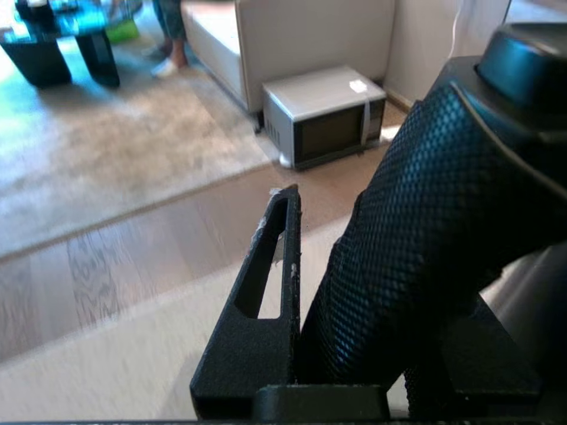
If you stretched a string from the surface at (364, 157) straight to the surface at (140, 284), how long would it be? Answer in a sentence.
The real-world distance between the surface at (364, 157) and the surface at (140, 284) is approximately 109.3 centimeters.

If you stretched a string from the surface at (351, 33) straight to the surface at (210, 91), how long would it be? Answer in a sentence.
The real-world distance between the surface at (351, 33) and the surface at (210, 91) is approximately 91.6 centimeters.

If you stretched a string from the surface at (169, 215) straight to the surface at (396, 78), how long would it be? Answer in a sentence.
The real-world distance between the surface at (169, 215) and the surface at (396, 78) is approximately 139.7 centimeters.

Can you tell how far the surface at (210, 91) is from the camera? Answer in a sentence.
The distance between the lens and the surface at (210, 91) is 228.3 centimeters.

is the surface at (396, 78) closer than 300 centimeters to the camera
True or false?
True.

